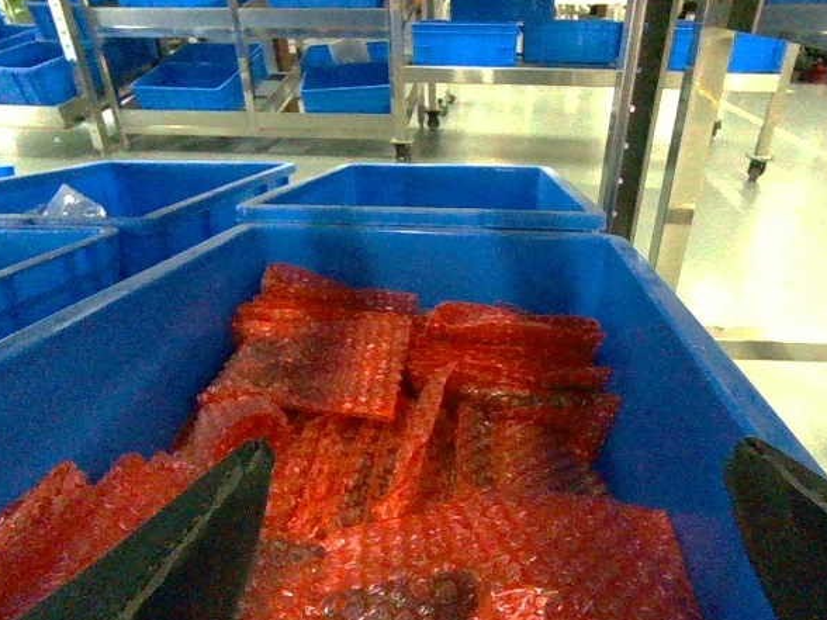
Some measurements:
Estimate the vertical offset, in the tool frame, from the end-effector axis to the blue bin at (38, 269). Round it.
down 10 centimeters

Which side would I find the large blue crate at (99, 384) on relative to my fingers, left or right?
left

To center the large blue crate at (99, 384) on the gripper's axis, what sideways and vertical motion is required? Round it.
left 20 centimeters, then down 11 centimeters

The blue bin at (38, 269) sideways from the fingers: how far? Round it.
left 31 centimeters

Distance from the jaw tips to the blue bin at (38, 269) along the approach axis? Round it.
30 centimeters

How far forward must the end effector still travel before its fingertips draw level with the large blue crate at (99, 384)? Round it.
17 centimeters

